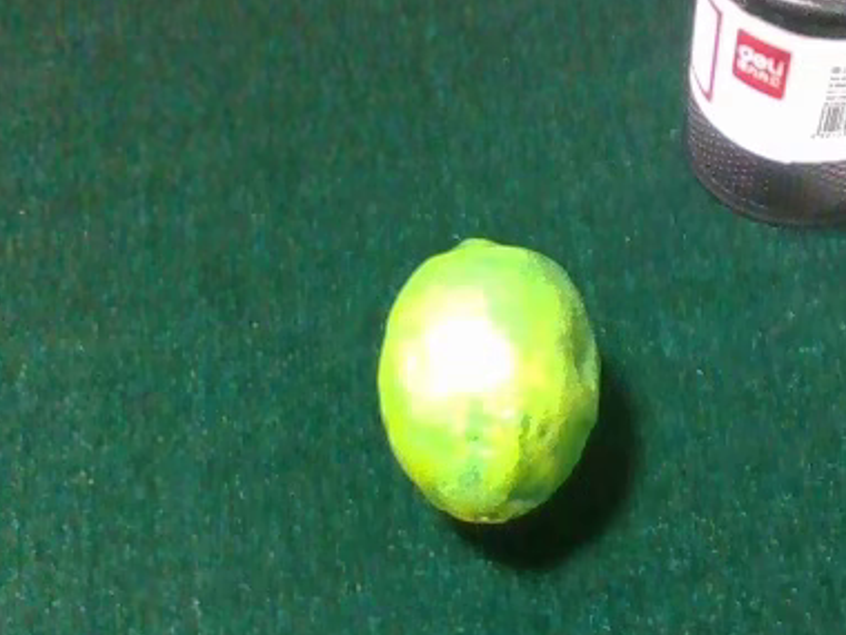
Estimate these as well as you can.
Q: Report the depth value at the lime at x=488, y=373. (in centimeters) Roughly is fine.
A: 36 cm.
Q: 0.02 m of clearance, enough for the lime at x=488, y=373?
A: No.
